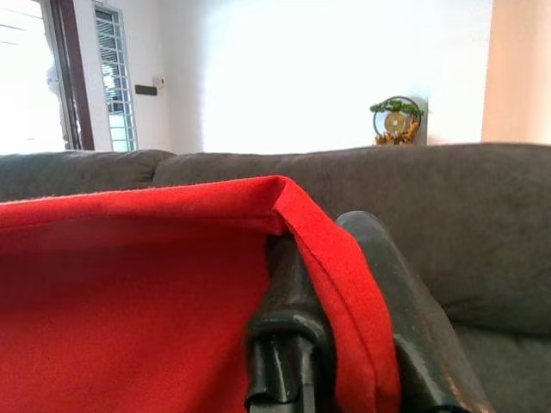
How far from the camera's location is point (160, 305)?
10.4 centimetres

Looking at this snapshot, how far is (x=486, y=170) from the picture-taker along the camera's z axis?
402mm

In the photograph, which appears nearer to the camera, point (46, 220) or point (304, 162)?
point (46, 220)

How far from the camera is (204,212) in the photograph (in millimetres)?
73

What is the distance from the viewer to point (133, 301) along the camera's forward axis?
106 millimetres

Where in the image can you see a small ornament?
[395,120]

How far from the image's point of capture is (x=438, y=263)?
40.4 cm

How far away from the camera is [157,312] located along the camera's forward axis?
0.104 meters

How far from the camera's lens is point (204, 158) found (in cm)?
62.2

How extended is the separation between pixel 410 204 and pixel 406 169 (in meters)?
0.045

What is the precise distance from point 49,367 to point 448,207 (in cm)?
40.6

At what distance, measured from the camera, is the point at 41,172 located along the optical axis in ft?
2.368

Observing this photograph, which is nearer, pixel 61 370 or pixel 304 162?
pixel 61 370

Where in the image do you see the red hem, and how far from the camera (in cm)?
[344,293], 5.7 cm

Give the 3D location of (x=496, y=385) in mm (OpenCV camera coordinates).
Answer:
(252, 205, 382)

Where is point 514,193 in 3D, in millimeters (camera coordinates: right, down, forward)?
(275, -10, 386)

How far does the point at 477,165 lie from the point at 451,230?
0.084 m

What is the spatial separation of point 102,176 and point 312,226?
2.365 ft

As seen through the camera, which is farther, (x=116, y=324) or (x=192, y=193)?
(x=116, y=324)
